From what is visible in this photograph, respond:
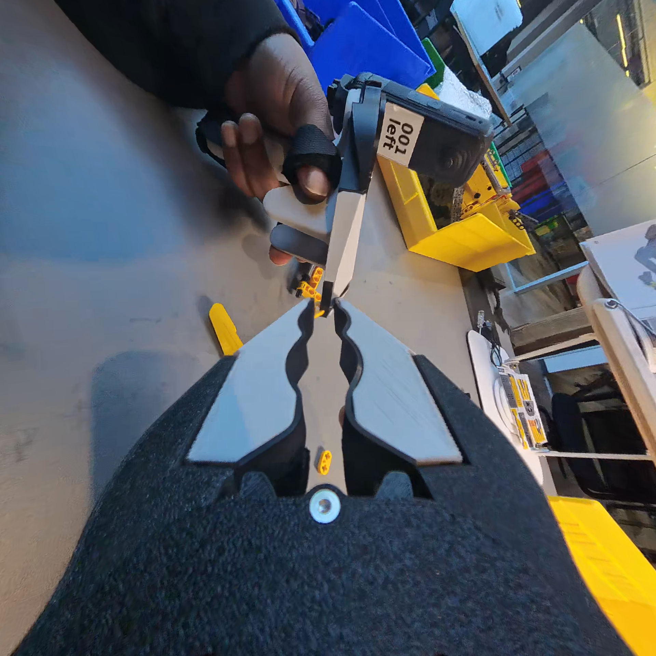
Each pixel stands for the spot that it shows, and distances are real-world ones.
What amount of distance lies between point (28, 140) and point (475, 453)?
24.9 cm

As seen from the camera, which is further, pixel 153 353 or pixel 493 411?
pixel 493 411

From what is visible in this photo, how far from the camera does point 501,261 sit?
536 millimetres

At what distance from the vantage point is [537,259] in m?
4.812

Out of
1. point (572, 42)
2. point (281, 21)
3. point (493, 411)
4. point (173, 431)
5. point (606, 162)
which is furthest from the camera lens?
point (572, 42)

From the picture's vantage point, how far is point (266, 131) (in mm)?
196

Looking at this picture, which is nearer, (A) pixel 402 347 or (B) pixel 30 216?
(A) pixel 402 347

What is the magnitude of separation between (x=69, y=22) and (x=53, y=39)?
2.5 cm

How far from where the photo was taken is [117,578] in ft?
0.141

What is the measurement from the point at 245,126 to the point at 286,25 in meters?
0.086

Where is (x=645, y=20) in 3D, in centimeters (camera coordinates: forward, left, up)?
(352.9, -407.2, 394.0)

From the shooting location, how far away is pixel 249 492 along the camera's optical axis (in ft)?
0.186

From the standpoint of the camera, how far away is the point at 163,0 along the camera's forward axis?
184mm

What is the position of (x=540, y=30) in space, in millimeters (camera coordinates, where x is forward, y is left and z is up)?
(4318, -3337, 4661)

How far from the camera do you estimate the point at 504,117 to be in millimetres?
2721

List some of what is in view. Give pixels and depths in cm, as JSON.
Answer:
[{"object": "grey table", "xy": [106, 248], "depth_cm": 15.5}]

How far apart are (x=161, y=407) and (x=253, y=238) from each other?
0.142 metres

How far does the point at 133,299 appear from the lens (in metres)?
0.154
